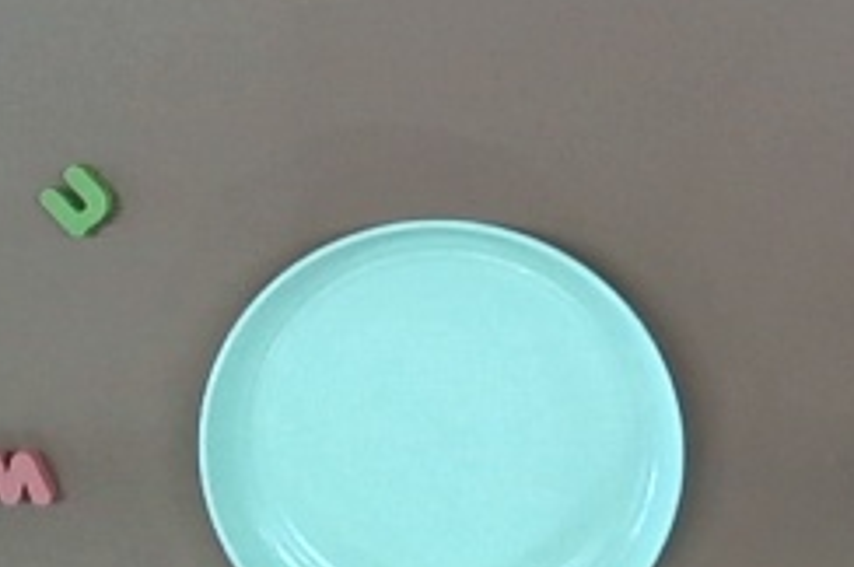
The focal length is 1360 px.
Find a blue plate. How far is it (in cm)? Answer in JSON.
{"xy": [439, 404], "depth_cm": 57.0}
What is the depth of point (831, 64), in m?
0.55
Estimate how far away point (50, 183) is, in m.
0.56
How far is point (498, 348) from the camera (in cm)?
56.5
